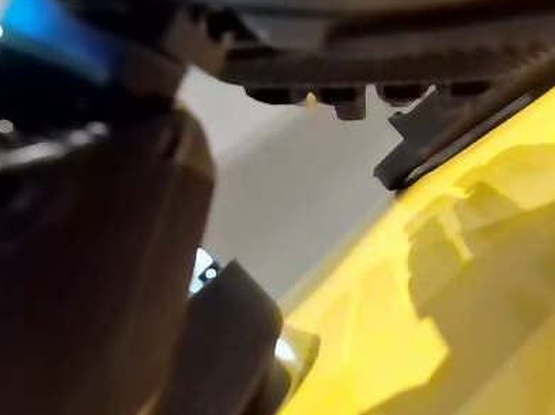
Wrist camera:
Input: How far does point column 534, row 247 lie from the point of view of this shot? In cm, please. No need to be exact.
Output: 11 cm
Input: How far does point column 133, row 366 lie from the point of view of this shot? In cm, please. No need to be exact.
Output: 7 cm
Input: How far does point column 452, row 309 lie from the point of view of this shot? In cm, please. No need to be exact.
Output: 13 cm
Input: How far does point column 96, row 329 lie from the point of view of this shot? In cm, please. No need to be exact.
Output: 6 cm
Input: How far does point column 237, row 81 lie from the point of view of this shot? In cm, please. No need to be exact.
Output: 7 cm
